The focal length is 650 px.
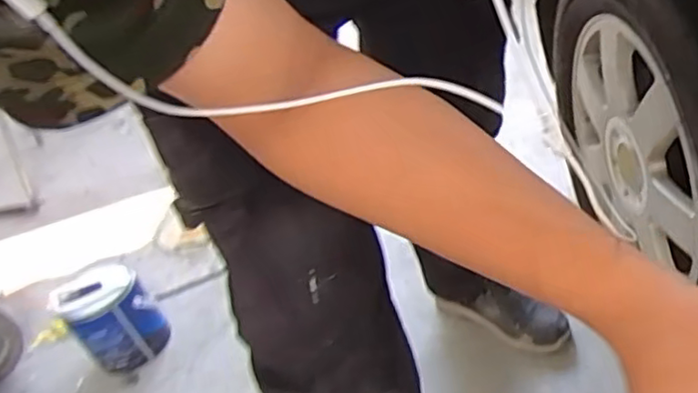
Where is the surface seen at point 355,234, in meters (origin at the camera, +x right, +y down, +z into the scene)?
(0.006, 0.032, 0.541)

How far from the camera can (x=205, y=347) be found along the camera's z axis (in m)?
1.265

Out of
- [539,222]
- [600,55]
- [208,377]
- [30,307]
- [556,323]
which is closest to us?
[539,222]

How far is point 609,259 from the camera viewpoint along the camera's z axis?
0.990 ft

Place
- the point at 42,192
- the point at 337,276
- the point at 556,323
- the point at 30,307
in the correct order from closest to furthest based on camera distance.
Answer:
the point at 337,276, the point at 556,323, the point at 30,307, the point at 42,192

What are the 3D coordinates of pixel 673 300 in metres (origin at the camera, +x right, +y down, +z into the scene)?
(0.151, 0.048, 0.281)

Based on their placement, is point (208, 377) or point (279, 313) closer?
point (279, 313)

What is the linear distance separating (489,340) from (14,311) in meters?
1.043

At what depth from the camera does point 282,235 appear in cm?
49.0

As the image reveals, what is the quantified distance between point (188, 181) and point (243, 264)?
0.079 metres

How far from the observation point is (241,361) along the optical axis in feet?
4.079

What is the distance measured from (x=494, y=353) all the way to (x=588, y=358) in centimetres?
15.5

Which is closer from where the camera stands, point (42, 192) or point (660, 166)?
point (660, 166)

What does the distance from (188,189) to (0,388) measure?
0.986m

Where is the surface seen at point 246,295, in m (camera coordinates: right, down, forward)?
(-0.085, 0.084, 0.555)

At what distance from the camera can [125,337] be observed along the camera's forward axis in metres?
1.212

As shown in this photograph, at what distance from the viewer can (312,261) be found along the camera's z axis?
50.3 cm

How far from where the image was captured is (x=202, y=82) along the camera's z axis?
346 millimetres

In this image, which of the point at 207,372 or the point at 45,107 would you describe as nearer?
the point at 45,107

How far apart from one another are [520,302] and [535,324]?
0.151 feet

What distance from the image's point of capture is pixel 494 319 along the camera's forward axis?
1.041 meters

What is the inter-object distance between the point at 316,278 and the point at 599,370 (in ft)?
1.932

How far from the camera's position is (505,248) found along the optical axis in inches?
12.69
